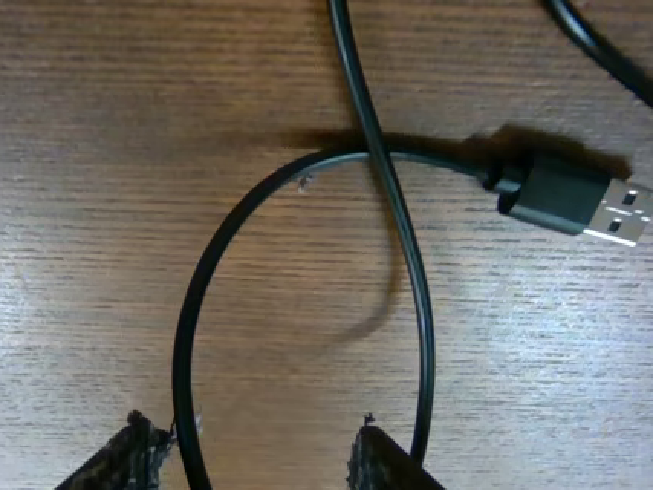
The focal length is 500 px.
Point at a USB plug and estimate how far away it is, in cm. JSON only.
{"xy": [565, 196], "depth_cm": 10.5}
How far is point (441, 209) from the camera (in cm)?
11.4
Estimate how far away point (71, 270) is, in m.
0.12
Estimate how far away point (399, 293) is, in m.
0.13
